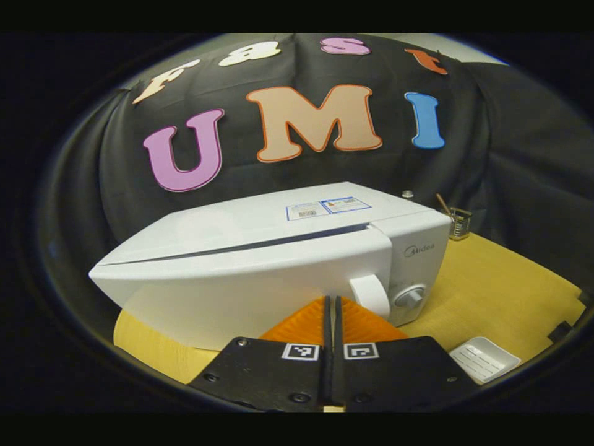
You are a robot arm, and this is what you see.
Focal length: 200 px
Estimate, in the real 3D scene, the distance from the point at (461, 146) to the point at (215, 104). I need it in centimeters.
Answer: 77.8 cm
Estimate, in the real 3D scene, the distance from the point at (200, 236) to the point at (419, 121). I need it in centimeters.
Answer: 65.8 cm
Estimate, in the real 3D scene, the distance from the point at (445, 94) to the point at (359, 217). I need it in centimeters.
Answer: 67.9 cm
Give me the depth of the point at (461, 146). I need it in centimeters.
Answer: 44.4 cm
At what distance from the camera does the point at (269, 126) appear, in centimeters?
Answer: 45.1 cm
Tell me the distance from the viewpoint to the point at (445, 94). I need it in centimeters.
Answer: 37.8 cm
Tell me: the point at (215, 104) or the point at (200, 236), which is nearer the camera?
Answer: the point at (200, 236)
